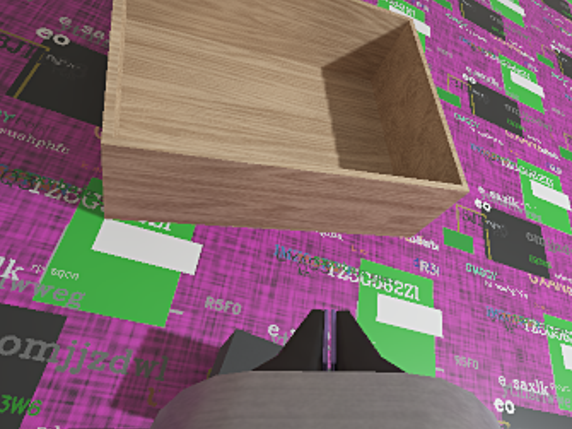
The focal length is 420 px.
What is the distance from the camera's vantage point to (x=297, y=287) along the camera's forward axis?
10.58 inches

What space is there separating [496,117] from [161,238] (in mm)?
379

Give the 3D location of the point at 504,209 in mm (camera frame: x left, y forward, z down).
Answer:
(-207, 377, -5)

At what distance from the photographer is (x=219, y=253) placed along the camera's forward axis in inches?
10.38

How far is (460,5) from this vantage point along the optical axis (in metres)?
0.543

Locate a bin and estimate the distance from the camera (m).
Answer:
(265,96), 0.338 m

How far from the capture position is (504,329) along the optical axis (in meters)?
0.307

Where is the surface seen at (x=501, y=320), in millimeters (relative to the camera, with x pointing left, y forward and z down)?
(-170, 310, 84)

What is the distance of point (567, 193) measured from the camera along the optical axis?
42.7 centimetres

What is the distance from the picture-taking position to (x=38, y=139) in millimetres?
264

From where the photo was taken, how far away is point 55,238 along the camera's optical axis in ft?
0.785

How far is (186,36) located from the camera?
341 mm
